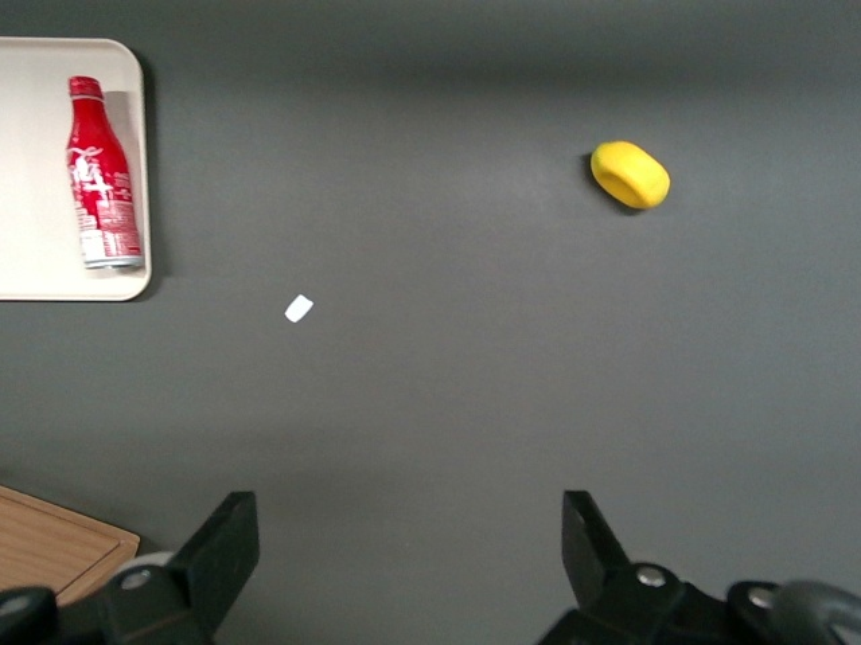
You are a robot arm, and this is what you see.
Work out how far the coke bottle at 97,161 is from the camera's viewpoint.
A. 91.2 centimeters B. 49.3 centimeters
B
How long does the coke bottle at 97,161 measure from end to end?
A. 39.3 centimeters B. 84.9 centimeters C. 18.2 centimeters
C
